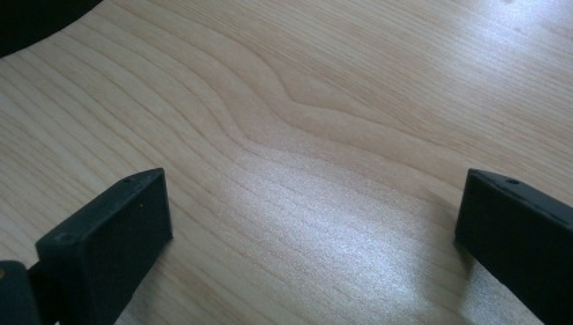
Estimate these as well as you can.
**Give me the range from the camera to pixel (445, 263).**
0.094 m

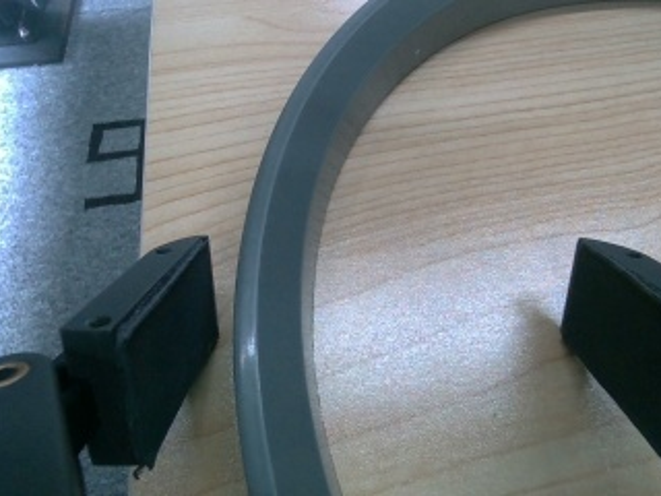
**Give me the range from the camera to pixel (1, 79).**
1.045 m

